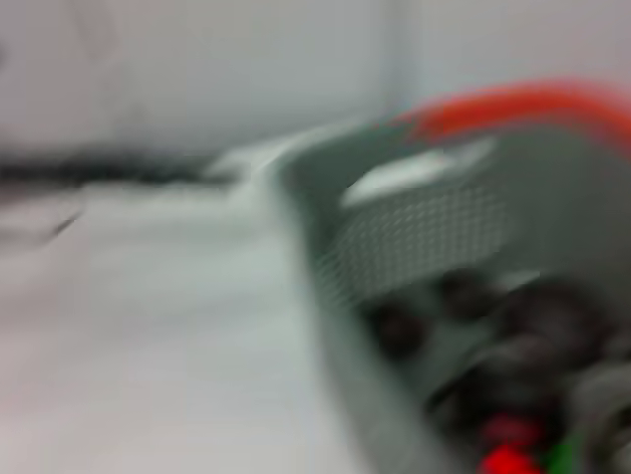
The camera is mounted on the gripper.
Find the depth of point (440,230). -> Roughly 0.500 metres from the viewpoint.
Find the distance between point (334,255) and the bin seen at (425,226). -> About 0.083 metres apart.
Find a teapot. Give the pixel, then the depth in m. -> I don't see the teapot anywhere in the frame.
